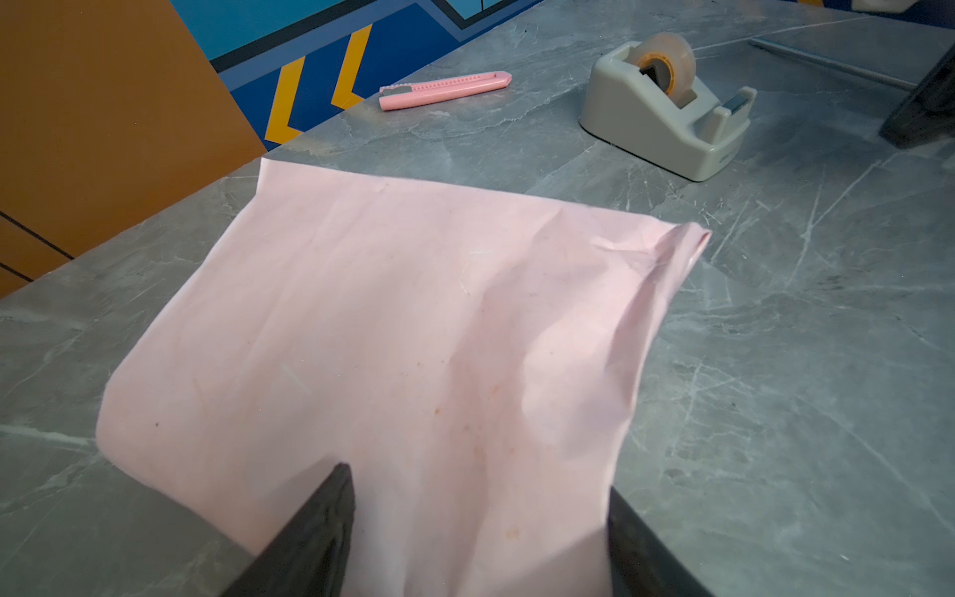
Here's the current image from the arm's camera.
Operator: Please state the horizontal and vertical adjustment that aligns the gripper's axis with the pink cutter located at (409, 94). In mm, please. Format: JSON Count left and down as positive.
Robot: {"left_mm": 54, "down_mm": -104}
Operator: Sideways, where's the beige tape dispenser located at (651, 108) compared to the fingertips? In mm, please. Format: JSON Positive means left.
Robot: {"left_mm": -140}
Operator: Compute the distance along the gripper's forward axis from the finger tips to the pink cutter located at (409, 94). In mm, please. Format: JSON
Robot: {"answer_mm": 344}
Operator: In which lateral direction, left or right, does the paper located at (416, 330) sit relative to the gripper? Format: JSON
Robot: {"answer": "left"}
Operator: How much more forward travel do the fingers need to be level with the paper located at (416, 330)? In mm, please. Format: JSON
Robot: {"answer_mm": 41}
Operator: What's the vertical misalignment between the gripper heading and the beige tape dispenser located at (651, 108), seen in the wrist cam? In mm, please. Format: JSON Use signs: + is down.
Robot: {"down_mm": -90}
